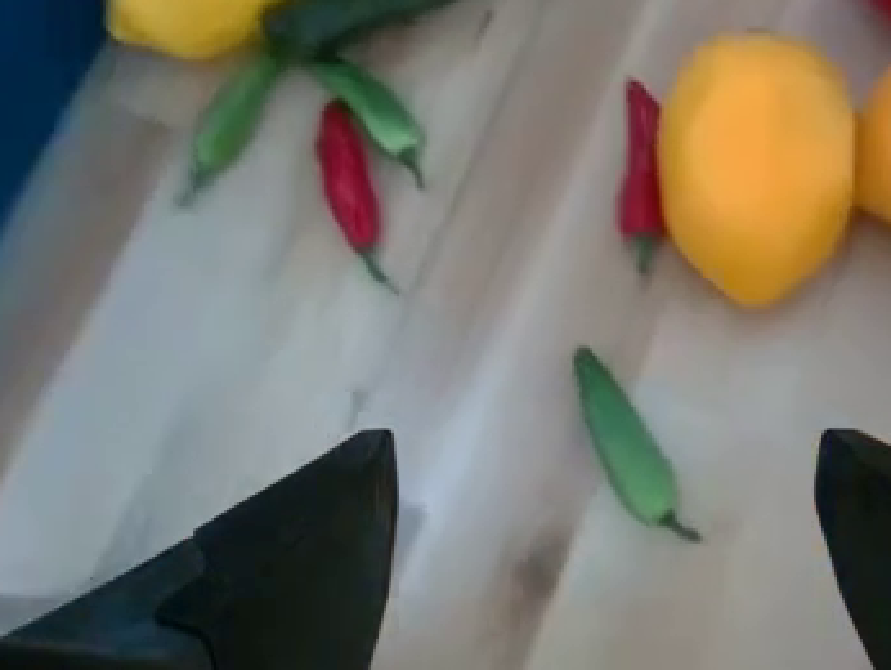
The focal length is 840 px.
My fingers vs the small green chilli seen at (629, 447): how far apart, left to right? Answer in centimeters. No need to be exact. Right 2 cm.
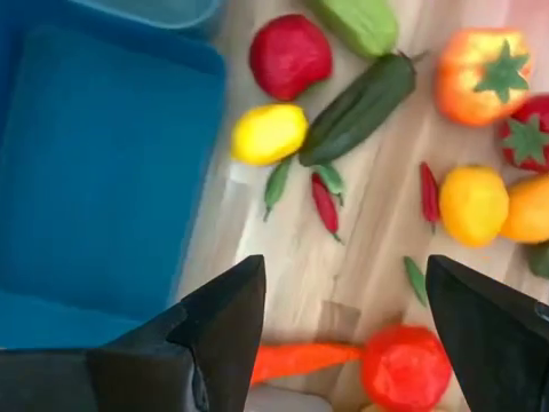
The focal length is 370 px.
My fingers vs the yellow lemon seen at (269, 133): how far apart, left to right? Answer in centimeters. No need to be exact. Left 4 cm.
